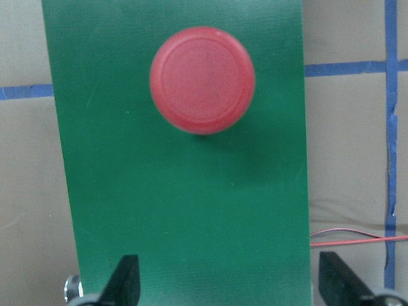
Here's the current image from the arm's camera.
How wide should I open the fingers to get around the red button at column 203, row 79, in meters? Approximately 0.049 m.
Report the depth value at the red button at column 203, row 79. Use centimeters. Approximately 13.5 cm.
